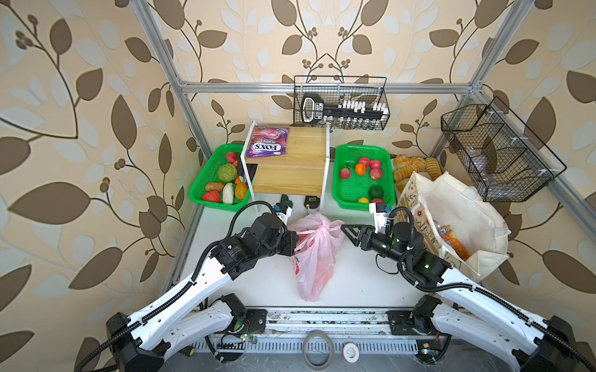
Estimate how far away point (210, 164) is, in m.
1.100
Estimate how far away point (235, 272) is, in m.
0.496
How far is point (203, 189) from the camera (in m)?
1.047
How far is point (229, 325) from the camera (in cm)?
63.5
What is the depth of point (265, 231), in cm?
53.6
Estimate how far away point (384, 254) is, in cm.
63.2
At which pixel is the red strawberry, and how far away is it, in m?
(210, 196), 0.997 m
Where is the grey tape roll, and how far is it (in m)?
(322, 332), 0.745 m
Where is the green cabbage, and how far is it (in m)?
(227, 172), 1.058 m
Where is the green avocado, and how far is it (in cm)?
(374, 192), 102.8 cm
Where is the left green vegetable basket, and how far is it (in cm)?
(222, 184), 106.7 cm
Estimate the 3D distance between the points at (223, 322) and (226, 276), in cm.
22.9
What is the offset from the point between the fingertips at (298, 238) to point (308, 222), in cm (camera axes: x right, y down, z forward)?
3.2, -4.4, 4.2
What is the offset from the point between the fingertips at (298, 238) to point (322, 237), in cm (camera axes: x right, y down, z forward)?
7.5, -1.2, -4.2
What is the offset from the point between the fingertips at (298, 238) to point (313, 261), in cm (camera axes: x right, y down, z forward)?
4.6, 6.1, -4.3
